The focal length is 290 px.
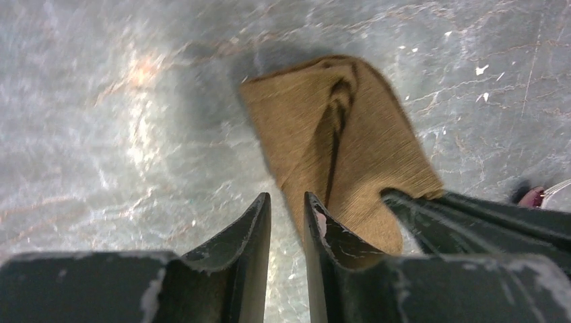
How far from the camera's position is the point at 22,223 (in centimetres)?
17.0

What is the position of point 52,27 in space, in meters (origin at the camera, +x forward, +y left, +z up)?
(0.134, 0.111, 0.063)

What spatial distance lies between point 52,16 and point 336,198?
172mm

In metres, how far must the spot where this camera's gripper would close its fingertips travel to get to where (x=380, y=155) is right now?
0.054

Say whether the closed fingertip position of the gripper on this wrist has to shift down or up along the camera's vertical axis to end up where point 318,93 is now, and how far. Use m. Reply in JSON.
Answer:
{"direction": "up", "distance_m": 0.056}

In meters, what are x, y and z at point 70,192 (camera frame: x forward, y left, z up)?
(0.170, 0.130, -0.018)

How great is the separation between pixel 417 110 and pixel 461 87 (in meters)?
0.039

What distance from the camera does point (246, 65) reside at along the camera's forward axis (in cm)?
16.7

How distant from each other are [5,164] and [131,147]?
0.204ft

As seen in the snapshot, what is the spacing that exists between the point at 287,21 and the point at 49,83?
0.126m

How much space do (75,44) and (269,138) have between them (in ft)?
0.348

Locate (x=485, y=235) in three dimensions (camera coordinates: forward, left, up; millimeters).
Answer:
(127, -86, -33)

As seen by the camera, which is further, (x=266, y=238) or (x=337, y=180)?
(x=337, y=180)

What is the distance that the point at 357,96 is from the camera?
0.156 m

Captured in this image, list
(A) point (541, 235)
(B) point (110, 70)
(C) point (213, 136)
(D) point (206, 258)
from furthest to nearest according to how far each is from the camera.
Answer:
(C) point (213, 136) > (B) point (110, 70) > (A) point (541, 235) > (D) point (206, 258)

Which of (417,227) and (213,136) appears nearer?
(417,227)

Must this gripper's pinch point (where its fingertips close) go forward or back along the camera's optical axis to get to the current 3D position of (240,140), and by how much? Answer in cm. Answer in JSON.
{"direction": "forward", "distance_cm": 3.7}

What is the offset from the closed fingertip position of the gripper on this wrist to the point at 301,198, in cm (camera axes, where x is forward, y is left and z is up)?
(5.2, -1.0, -0.6)

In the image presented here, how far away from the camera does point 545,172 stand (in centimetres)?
30.4

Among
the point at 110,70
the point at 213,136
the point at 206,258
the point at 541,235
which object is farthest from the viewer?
the point at 213,136

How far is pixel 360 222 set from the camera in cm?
19.4

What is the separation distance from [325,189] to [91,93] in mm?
146

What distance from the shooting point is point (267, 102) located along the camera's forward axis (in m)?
0.157

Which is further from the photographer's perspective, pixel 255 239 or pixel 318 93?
pixel 318 93

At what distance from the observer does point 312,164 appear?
18.5 cm

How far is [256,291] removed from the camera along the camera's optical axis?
0.099 metres

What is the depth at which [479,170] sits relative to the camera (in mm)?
271
